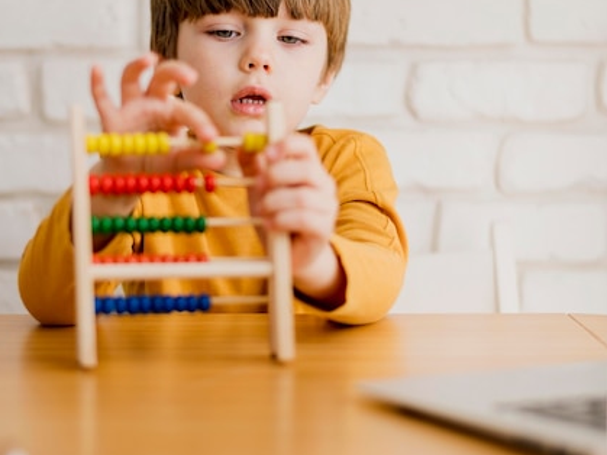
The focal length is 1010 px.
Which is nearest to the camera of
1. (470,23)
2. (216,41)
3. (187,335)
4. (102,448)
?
(102,448)

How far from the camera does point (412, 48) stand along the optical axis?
1453 millimetres

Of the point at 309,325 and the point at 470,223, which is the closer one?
the point at 309,325

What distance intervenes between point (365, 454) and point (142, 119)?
48cm

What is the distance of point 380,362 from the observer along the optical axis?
2.41 feet

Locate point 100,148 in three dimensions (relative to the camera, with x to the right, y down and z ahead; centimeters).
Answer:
(-16, -6, 78)

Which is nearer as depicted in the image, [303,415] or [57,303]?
[303,415]

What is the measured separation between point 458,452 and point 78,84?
1058 millimetres

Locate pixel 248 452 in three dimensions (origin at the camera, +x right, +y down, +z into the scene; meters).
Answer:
(-0.03, 0.11, 0.48)

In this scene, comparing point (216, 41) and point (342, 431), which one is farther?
point (216, 41)

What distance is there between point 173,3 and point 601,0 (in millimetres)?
653

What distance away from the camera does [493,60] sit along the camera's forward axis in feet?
4.84

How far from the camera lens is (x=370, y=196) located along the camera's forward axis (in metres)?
1.15

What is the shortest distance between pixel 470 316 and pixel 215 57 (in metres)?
0.46

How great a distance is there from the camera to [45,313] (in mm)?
939

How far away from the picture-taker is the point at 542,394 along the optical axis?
547mm

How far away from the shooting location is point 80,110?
2.42 ft

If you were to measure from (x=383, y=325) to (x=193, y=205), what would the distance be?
417 mm

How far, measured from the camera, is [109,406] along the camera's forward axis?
0.58m

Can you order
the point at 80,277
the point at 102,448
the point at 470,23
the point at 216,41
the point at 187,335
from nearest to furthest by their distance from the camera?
1. the point at 102,448
2. the point at 80,277
3. the point at 187,335
4. the point at 216,41
5. the point at 470,23

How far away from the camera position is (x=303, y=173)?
0.77 meters

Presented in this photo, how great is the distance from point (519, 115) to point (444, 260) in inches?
11.4

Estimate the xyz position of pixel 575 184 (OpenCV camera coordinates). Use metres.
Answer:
(0.40, -0.06, 1.50)
